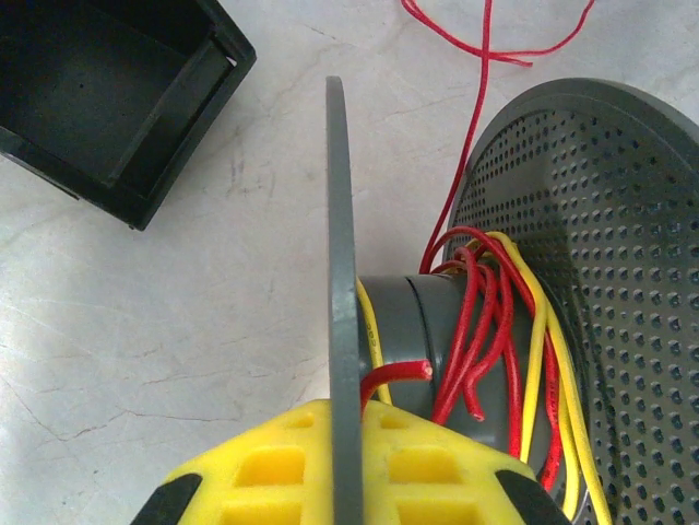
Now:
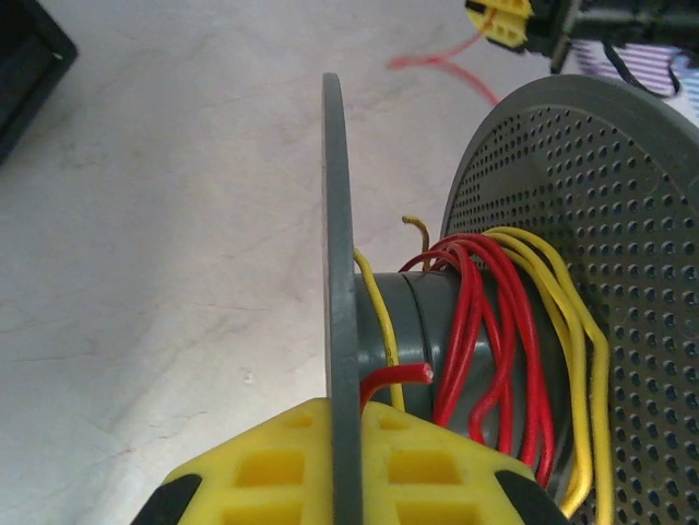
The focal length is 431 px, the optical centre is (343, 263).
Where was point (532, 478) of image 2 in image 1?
on the gripper
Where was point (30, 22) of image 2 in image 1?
[206, 26]
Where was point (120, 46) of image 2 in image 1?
[305, 43]
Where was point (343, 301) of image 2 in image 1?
moved
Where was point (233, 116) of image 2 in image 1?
[430, 125]
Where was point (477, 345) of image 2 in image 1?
moved
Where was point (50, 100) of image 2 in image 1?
[225, 113]
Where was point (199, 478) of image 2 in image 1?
on the gripper
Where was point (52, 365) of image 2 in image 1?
[196, 427]
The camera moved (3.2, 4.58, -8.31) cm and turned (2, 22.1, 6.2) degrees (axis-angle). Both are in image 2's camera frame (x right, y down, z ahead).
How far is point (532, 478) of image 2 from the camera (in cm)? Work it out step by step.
Same point in image 1: it moves with the camera, so can't triangulate
Estimated depth ≈ 6.3 cm
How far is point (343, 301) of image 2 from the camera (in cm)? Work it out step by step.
Same point in image 1: it moved, so can't triangulate
Estimated depth ≈ 5.8 cm
